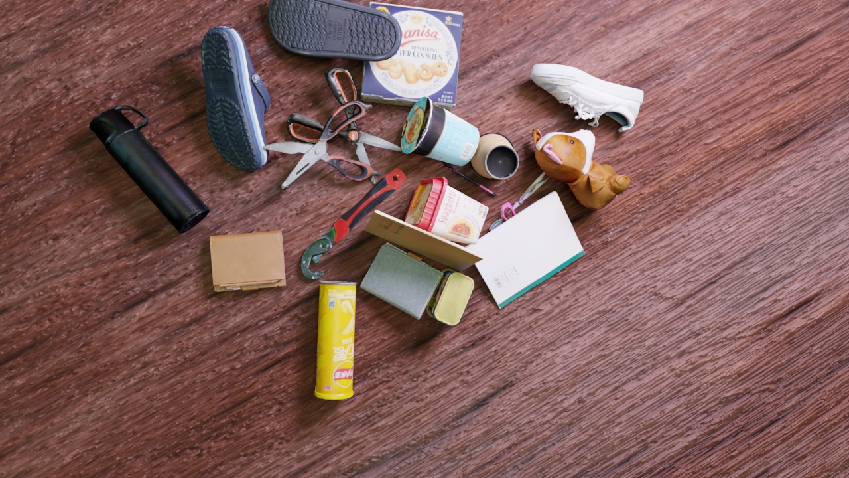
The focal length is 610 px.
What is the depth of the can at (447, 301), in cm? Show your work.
Endpoints: (462, 273), (439, 321)
True size ~ 10.2 cm
Apparent size = sqrt((462 - 439)**2 + (321 - 273)**2) = 53 px
Depth = focal length * true size / apparent size = 610 * 10.2 / 53 = 117.4 cm
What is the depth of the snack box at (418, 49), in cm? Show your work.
Endpoints: (418, 7), (408, 106)
True size ~ 19.0 cm
Apparent size = sqrt((418 - 408)**2 + (106 - 7)**2) = 100 px
Depth = focal length * true size / apparent size = 610 * 19.0 / 100 = 115.9 cm
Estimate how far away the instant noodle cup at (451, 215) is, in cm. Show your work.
Endpoints: (412, 195), (483, 225)
True size ~ 14.5 cm
Apparent size = sqrt((483 - 412)**2 + (225 - 195)**2) = 77 px
Depth = focal length * true size / apparent size = 610 * 14.5 / 77 = 114.9 cm
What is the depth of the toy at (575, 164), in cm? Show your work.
Endpoints: (535, 129), (601, 208)
True size ~ 19.8 cm
Apparent size = sqrt((601 - 535)**2 + (208 - 129)**2) = 103 px
Depth = focal length * true size / apparent size = 610 * 19.8 / 103 = 117.3 cm
